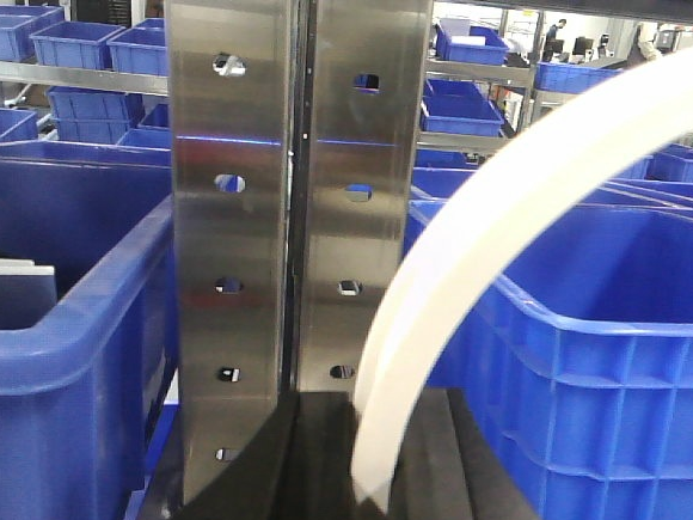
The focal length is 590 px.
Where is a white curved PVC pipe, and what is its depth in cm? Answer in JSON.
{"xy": [631, 114], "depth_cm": 7.8}
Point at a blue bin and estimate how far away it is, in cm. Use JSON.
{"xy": [79, 377], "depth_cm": 20.2}
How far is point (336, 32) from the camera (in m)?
0.248
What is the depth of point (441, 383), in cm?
47.4
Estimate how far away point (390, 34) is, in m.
0.262
